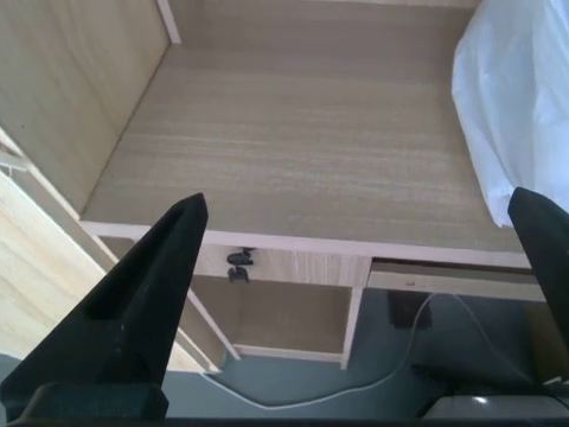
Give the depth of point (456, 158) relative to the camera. ~0.440 m.
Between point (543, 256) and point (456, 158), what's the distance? ~0.368 m.
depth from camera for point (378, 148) ~0.455 m.
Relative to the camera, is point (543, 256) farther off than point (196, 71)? No.
